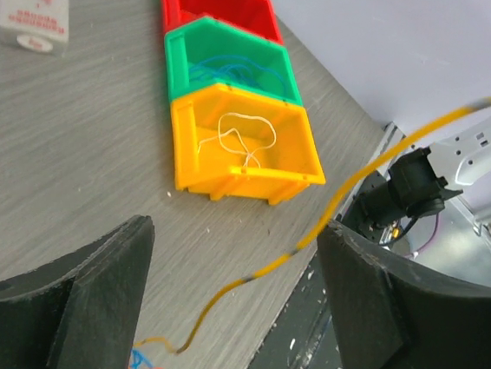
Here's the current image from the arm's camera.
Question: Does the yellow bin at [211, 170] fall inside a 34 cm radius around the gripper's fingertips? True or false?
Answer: True.

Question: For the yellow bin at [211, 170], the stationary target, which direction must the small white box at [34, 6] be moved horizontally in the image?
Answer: Right.

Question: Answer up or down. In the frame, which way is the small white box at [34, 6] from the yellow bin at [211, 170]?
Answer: Up.

